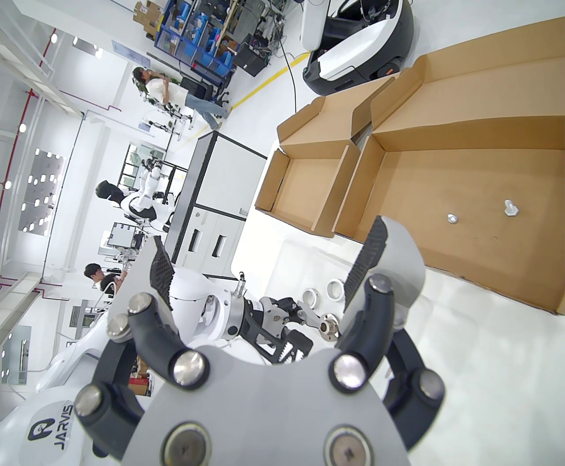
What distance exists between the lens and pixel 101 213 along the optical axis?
17.311ft

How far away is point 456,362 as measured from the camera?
276 mm

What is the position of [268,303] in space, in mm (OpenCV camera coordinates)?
(-6, 129, 359)

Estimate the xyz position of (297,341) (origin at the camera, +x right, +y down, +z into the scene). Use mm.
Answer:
(33, 147, 269)

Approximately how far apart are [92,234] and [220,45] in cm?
526.4

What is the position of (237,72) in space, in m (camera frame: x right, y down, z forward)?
(-0.679, -3.070, 4.094)

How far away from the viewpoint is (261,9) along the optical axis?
310.4 centimetres

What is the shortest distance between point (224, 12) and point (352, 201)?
4.143 meters

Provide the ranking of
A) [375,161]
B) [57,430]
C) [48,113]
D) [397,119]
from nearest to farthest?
[57,430] → [397,119] → [375,161] → [48,113]

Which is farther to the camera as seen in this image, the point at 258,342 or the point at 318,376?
the point at 258,342

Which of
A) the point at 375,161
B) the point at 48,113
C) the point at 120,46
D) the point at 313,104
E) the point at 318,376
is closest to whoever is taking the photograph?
the point at 318,376

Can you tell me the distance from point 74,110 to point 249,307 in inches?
271.04

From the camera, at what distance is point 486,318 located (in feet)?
0.858

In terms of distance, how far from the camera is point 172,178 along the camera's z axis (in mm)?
2866

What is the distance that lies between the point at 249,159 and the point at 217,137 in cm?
18.8

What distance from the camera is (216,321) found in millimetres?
311

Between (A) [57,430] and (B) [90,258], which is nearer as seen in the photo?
(A) [57,430]

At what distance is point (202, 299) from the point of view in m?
0.300

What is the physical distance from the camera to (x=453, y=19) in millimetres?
1042

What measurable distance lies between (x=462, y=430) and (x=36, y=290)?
7550mm

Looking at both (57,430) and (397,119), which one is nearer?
(57,430)

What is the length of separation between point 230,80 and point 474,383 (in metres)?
5.376

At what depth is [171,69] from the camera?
415.6 cm
